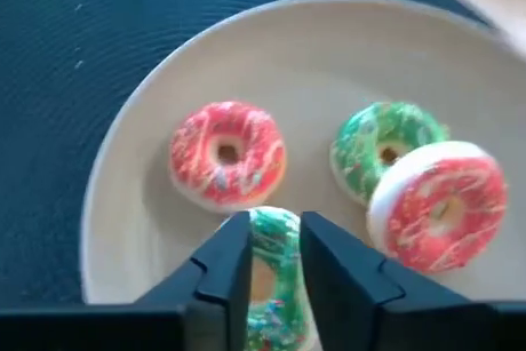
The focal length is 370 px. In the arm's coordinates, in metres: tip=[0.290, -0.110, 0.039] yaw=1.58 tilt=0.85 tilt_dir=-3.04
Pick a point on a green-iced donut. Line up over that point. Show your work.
Green-iced donut: at (278, 287)
Going straight down, the gripper lands at: (281, 233)
Error right in the image ≈ -0.001 m
Error up in the image ≈ -0.015 m
Image right, in the arm's axes = (cos(yaw), sin(yaw)) = (cos(1.58), sin(1.58)) = (-0.009, 1.000)
Image up, in the arm's axes = (-sin(yaw), cos(yaw)) = (-1.000, -0.009)
Move = error right × image right + error up × image up = -0.001 × (-0.009, 1.000) + (-0.015) × (-1.000, -0.009) = (0.015, -0.001) m
Goal = tip + move = (0.290, -0.110) + (0.015, -0.001) = (0.305, -0.111) m
Length of the move = √(0.015² + (-0.001)²) = 0.015 m
Already lined up (within 0.02 m)? 0.015 < 0.02, so yes
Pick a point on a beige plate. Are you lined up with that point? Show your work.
Beige plate: at (332, 58)
Going straight down, the gripper lands at: (281, 233)
Error right in the image ≈ 0.029 m
Error up in the image ≈ 0.098 m
Image right, in the arm's axes = (cos(yaw), sin(yaw)) = (cos(1.58), sin(1.58)) = (-0.009, 1.000)
Image up, in the arm's axes = (-sin(yaw), cos(yaw)) = (-1.000, -0.009)
Move = error right × image right + error up × image up = 0.029 × (-0.009, 1.000) + 0.098 × (-1.000, -0.009) = (-0.098, 0.028) m
Goal = tip + move = (0.290, -0.110) + (-0.098, 0.028) = (0.192, -0.082) m
Length of the move = √((-0.098)² + 0.028²) = 0.102 m
Lined up (within 0.02 m)? 0.102 ≥ 0.02, so no
